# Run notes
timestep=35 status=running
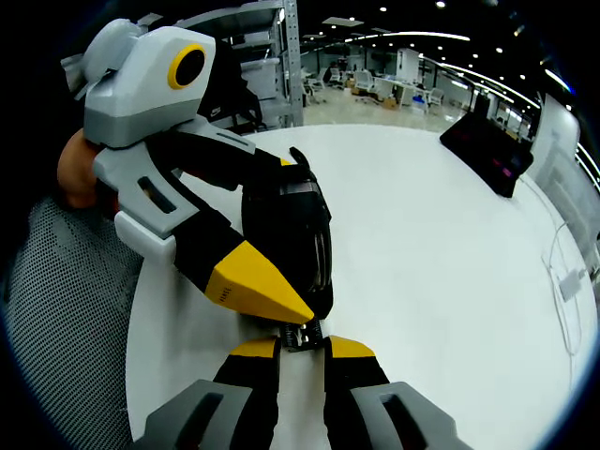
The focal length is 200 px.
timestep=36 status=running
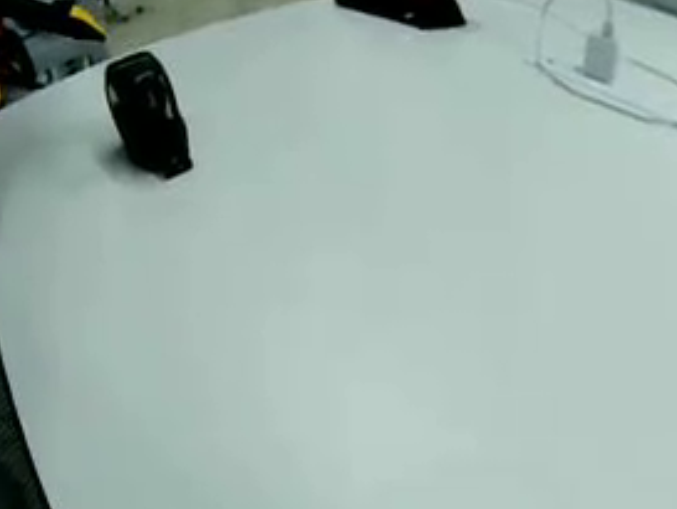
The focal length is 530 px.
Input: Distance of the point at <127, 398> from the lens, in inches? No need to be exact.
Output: 9 inches.
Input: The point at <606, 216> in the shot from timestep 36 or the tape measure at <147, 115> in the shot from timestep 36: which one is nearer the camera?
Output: The point at <606, 216> in the shot from timestep 36.
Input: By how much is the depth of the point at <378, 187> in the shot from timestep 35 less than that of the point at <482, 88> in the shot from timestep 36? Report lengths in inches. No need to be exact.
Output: 9 inches.
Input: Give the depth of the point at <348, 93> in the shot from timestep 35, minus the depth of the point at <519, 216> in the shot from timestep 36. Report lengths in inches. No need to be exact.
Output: 121 inches.
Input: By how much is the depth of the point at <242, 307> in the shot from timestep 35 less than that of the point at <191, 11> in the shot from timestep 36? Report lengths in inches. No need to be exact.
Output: 116 inches.
